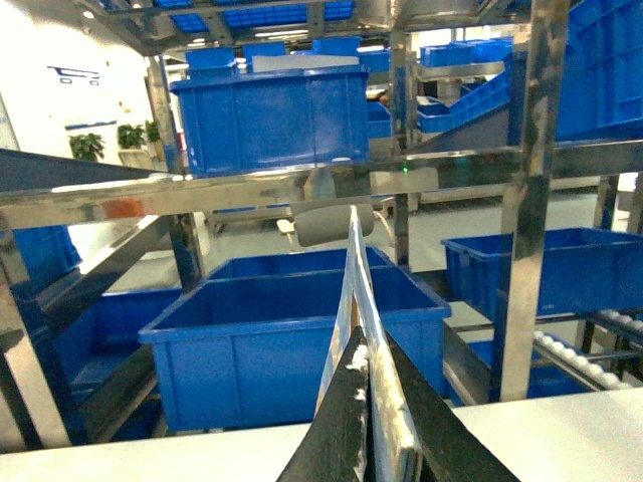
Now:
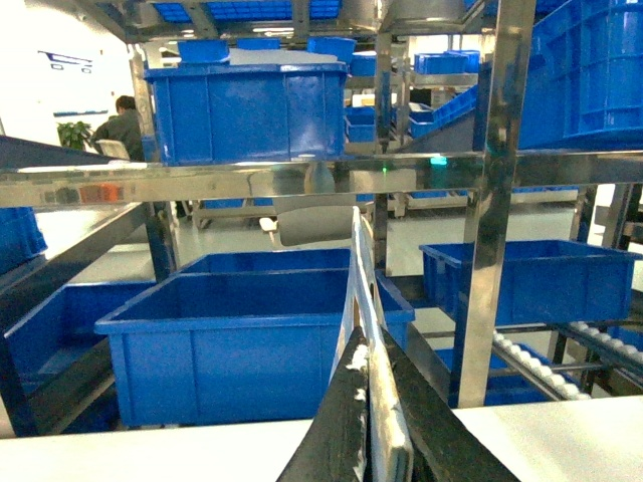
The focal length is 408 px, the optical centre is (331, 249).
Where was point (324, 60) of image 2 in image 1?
[346, 62]
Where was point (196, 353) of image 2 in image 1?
[237, 358]
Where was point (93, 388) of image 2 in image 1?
[134, 395]
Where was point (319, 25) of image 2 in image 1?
[333, 26]
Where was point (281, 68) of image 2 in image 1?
[304, 73]
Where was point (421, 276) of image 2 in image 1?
[444, 271]
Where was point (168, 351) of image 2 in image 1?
[210, 357]
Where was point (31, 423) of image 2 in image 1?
[84, 429]
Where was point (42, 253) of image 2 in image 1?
[77, 266]
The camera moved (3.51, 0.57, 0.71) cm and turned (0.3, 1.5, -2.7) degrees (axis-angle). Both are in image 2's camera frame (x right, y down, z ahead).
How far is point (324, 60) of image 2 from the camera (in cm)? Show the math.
Same point in image 1: (346, 62)
Lens distortion: small
Without the rotation = (346, 62) rotated by (-0.3, -1.5, 2.7) degrees = (344, 65)
Shift in x = 344 - 324 = 20 px
Pixels from centre = 344 - 331 = 13 px
Depth = (focal length · move right - pixels from centre · move ahead) / shift = (408 · 3.51 - 13 · 0.71) / 20 = (1432.08 - 9.23) / 20 = 1422.85 / 20 = 71.1 cm
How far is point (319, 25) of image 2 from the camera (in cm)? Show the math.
Same point in image 1: (333, 26)
Lens distortion: small
Without the rotation = (333, 26) rotated by (-0.3, -1.5, 2.7) degrees = (333, 29)
Shift in x = 333 - 319 = 14 px
Pixels from centre = 333 - 331 = 2 px
Depth = (focal length · move right - pixels from centre · move ahead) / shift = (408 · 3.51 - 2 · 0.71) / 14 = (1432.08 - 1.42) / 14 = 1430.66 / 14 = 102.2 cm
